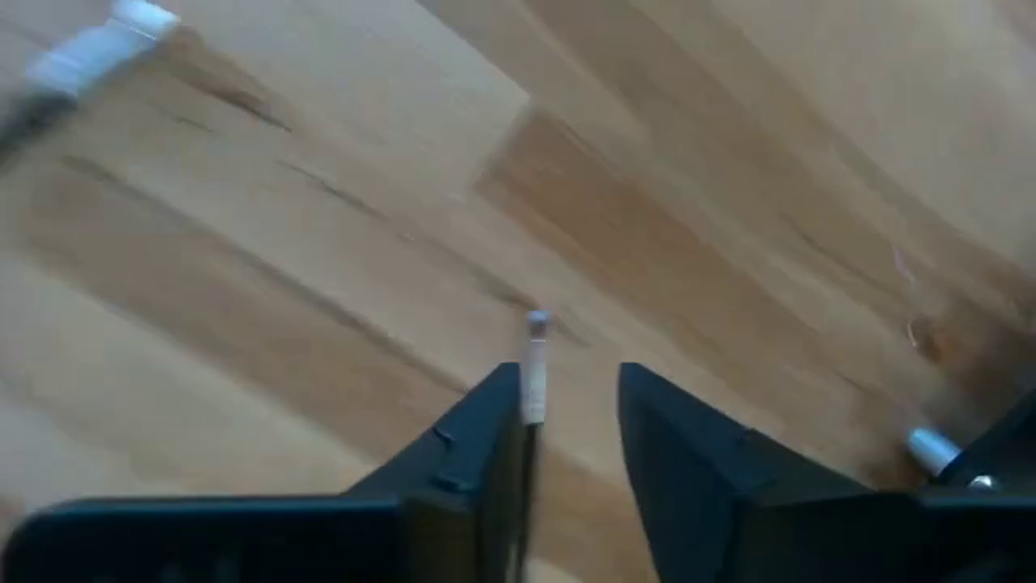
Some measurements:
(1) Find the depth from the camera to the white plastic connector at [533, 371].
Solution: 17.8 cm
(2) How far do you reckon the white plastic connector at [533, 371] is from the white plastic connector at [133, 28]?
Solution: 15.2 cm
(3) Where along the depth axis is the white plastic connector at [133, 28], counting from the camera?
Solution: 14.2 cm
